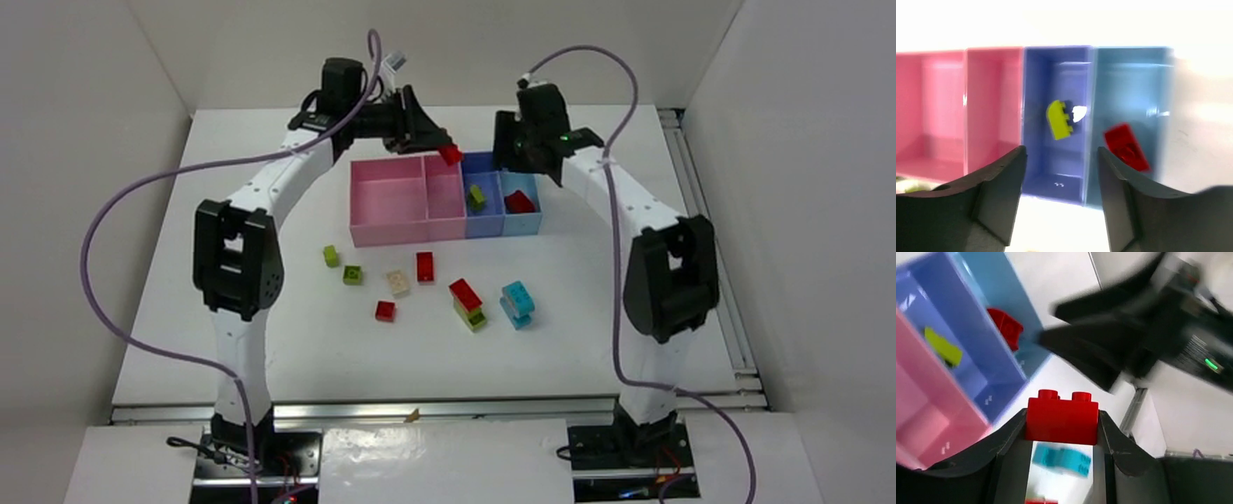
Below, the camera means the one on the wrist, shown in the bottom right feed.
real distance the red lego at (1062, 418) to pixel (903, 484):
8.6 centimeters
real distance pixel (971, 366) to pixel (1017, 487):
27.7 centimeters
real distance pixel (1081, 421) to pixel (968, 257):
31.1 centimeters
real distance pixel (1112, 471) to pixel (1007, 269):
32.4 centimeters
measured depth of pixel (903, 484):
3.8 centimeters
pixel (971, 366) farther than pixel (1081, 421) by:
23.4 centimeters
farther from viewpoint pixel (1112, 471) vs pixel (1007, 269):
Pixel (1007, 269)
